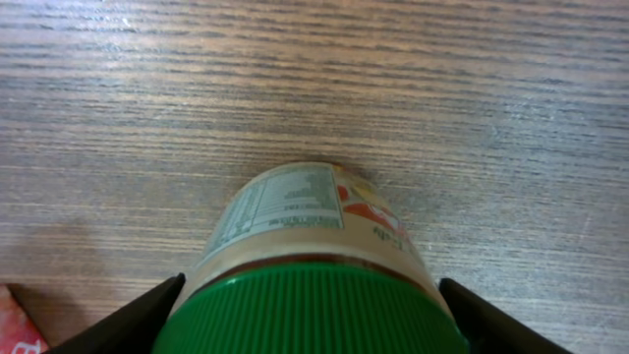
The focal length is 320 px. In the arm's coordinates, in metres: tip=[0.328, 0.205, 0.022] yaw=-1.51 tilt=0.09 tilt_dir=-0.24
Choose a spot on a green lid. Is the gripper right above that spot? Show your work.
Green lid: at (296, 308)
Going straight down, the gripper lands at: (309, 237)
Error right in the picture ≈ -0.003 m
Error up in the picture ≈ 0.029 m, after correcting for the viewing angle (in raw pixels, the point is below the landing spot)
Picture right, in the arm's axes = (cos(yaw), sin(yaw)) = (cos(-1.51), sin(-1.51)) = (0.061, -0.998)
Picture up, in the arm's axes = (-sin(yaw), cos(yaw)) = (0.998, 0.061)
Move = error right × picture right + error up × picture up = -0.003 × (0.061, -0.998) + 0.029 × (0.998, 0.061) = (0.029, 0.005) m
Goal = tip + move = (0.328, 0.205) + (0.029, 0.005) = (0.357, 0.210) m
Length of the move = √(0.029² + 0.005²) = 0.029 m
Lined up (within 0.02 m)? 0.029 ≥ 0.02, so no
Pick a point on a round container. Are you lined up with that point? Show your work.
Round container: at (309, 283)
Going straight down, the gripper lands at: (309, 237)
Error right in the picture ≈ -0.001 m
Error up in the picture ≈ 0.030 m, after correcting for the viewing angle (in raw pixels, the point is below the landing spot)
Picture right, in the arm's axes = (cos(yaw), sin(yaw)) = (cos(-1.51), sin(-1.51)) = (0.061, -0.998)
Picture up, in the arm's axes = (-sin(yaw), cos(yaw)) = (0.998, 0.061)
Move = error right × picture right + error up × picture up = -0.001 × (0.061, -0.998) + 0.030 × (0.998, 0.061) = (0.030, 0.003) m
Goal = tip + move = (0.328, 0.205) + (0.030, 0.003) = (0.358, 0.208) m
Length of the move = √(0.030² + 0.003²) = 0.030 m
Lined up (within 0.02 m)? 0.030 ≥ 0.02, so no
